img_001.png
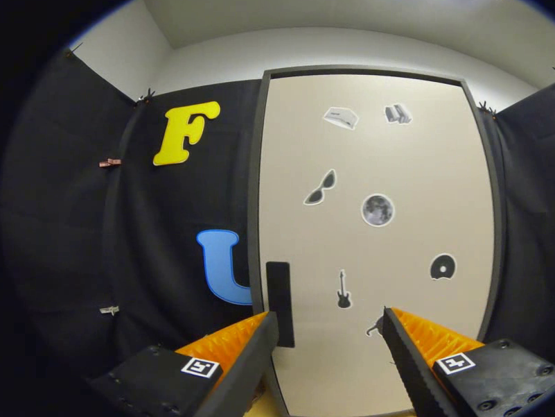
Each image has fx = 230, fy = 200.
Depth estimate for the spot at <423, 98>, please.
26.2 centimetres.

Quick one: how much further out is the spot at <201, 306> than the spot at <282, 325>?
Around 46.3 centimetres deeper.

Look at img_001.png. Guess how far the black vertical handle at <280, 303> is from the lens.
Depth: 28.8 centimetres.

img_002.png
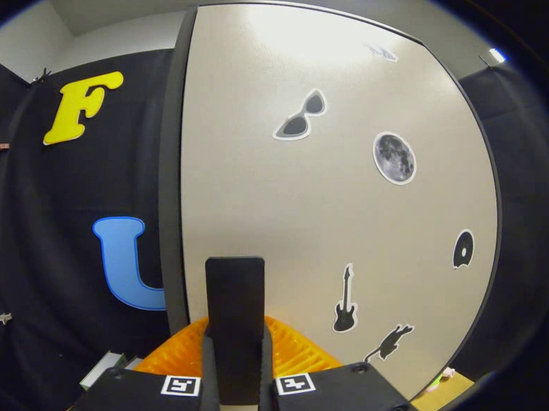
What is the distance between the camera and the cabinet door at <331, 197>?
About 15.2 centimetres.

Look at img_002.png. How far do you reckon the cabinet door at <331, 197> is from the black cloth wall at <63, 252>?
Straight line: 72.2 centimetres.

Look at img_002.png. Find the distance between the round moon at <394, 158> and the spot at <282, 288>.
It's about 14.0 centimetres.

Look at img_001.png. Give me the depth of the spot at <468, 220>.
23.1 centimetres from the camera.

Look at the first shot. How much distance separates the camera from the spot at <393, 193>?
Maybe 26.7 centimetres.

